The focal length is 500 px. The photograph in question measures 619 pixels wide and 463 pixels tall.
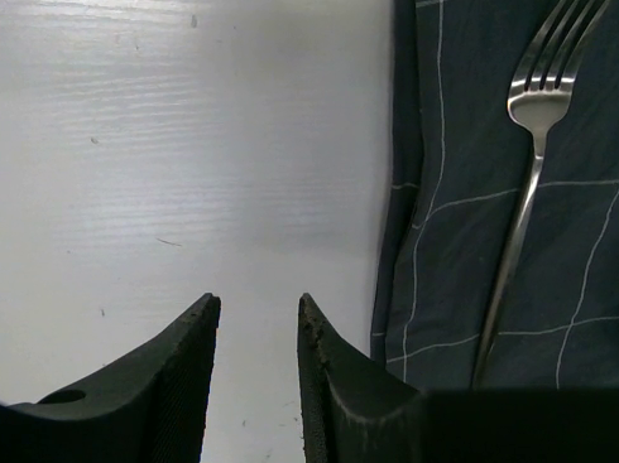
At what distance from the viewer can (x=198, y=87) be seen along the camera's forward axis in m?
0.198

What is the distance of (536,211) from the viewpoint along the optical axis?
9.40 inches

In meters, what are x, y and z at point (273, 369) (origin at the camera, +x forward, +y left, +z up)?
(0.278, 0.021, -0.078)

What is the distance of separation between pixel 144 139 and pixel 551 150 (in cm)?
17.6

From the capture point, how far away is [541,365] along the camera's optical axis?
0.958 ft

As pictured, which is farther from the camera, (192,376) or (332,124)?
(332,124)

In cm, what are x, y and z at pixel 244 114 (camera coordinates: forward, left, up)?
(20.5, 2.7, 4.8)

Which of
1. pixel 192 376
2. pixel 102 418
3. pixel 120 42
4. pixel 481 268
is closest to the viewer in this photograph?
pixel 102 418

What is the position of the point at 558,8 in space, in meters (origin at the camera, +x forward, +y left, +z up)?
(0.185, -0.089, 0.080)

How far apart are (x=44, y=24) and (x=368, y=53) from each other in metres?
0.124

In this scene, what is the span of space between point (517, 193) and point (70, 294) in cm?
22.0

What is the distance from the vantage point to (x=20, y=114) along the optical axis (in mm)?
195

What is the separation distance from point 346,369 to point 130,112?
154mm

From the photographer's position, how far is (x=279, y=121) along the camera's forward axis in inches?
8.23

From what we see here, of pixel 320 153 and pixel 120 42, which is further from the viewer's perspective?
pixel 320 153

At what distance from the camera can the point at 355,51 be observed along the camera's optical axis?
0.198 metres

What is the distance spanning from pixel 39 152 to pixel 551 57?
0.694ft

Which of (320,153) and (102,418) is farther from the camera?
(320,153)

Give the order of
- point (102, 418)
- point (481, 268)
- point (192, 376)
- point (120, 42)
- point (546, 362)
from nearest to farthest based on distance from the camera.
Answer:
1. point (102, 418)
2. point (192, 376)
3. point (120, 42)
4. point (481, 268)
5. point (546, 362)

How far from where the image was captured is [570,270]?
0.852ft

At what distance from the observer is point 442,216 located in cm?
23.2

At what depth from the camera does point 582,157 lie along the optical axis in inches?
8.92
